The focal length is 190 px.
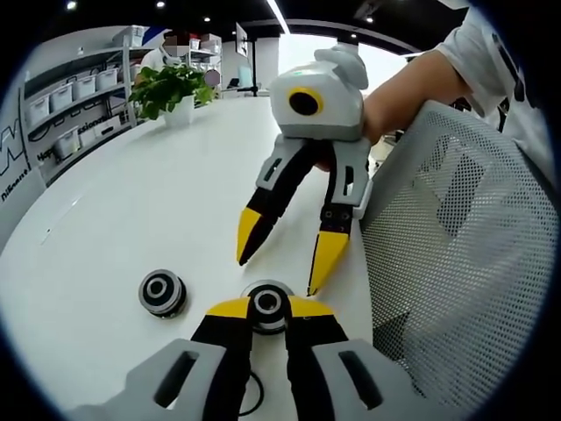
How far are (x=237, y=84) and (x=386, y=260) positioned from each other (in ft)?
6.980

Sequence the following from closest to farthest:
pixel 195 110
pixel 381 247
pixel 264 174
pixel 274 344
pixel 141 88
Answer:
pixel 274 344, pixel 264 174, pixel 381 247, pixel 141 88, pixel 195 110

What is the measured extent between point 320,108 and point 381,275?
0.185 m

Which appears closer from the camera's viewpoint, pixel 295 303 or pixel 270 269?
pixel 295 303

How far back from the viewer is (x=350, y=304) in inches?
5.41

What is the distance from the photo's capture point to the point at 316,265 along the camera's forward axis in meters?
0.125

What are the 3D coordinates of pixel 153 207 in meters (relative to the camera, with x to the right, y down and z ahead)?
(-0.180, -0.009, 0.230)

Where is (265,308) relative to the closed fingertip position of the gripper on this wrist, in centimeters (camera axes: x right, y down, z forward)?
(-1.2, 1.0, 0.7)

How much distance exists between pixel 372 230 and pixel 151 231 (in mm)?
287

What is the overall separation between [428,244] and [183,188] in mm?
337

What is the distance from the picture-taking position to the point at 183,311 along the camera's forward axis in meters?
0.126

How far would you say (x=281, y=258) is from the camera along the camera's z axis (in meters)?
0.175

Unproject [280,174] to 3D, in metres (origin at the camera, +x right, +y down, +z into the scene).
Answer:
(0.003, -0.034, 0.158)

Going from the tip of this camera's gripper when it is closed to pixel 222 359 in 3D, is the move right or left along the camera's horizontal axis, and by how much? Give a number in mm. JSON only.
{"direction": "left", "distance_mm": 24}

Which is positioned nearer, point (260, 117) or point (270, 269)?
point (270, 269)

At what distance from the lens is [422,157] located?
0.166 m

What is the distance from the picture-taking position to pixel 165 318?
0.385ft

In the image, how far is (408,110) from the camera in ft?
0.563

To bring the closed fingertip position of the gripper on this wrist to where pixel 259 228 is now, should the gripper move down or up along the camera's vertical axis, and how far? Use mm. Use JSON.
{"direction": "up", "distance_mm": 46}

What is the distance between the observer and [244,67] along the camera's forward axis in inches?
58.82

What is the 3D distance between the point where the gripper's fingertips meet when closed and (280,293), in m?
0.011

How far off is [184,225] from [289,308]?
0.544ft

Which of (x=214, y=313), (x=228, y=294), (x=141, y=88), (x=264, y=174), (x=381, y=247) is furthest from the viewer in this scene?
(x=141, y=88)

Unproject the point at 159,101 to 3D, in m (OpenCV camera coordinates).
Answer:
(-0.452, -0.432, 0.515)

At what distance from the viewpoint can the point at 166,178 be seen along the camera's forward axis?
296 millimetres

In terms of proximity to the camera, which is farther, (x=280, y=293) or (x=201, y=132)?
(x=201, y=132)

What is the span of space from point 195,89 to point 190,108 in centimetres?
10.2
